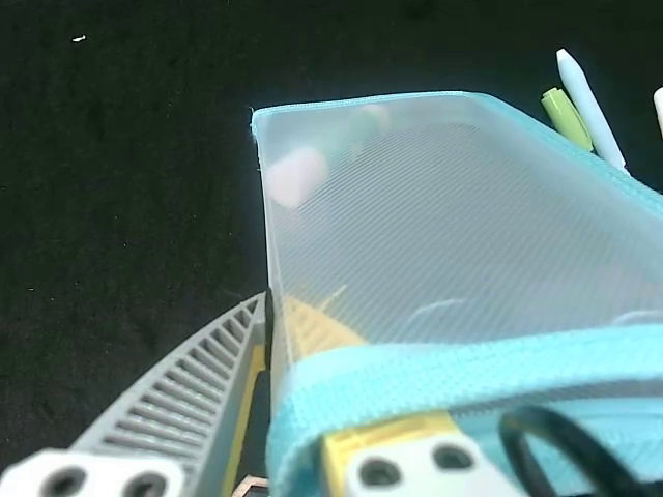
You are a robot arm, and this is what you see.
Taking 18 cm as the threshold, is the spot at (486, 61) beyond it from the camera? Yes.
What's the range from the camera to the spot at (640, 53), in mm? 279 mm.
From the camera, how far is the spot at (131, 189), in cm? 28.1 cm.
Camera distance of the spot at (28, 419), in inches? 11.1 in.
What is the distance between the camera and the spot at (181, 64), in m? 0.282 m.
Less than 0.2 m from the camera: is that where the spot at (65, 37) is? No.
